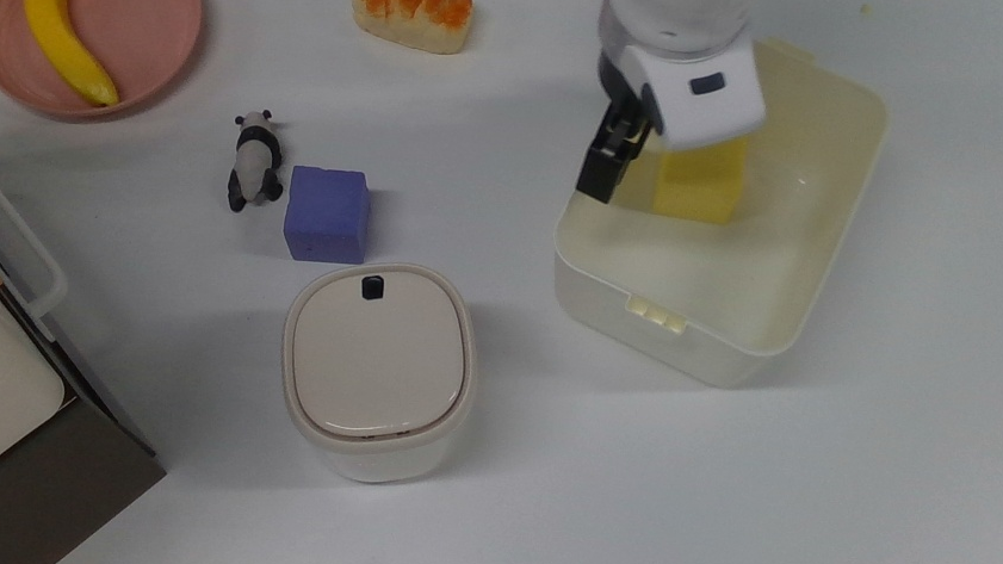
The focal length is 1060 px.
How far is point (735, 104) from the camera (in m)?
0.634
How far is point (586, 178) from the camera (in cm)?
76.0
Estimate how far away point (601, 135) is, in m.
0.768
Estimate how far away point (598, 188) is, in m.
0.767
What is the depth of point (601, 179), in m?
0.749
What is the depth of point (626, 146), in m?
0.772
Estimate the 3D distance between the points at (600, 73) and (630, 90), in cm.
3.4
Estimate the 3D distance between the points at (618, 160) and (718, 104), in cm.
10.7
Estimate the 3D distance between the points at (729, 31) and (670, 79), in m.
0.043
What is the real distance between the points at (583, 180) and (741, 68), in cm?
16.4
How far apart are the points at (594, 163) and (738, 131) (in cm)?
12.6
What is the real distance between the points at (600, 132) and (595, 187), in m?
0.040
